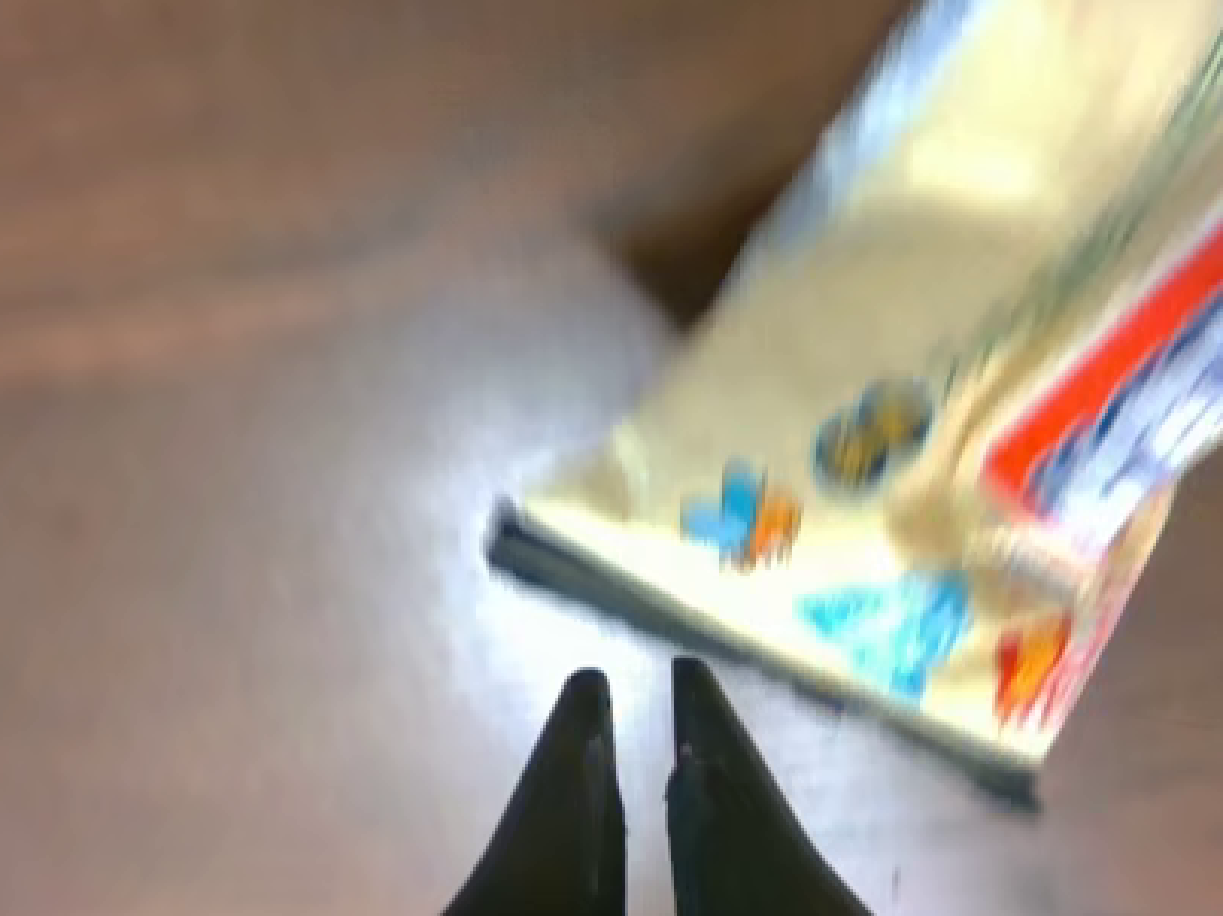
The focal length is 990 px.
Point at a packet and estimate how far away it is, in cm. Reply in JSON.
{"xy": [1118, 186], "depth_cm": 18.2}
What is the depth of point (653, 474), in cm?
21.7
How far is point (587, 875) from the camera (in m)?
0.060
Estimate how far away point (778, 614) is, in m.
0.220
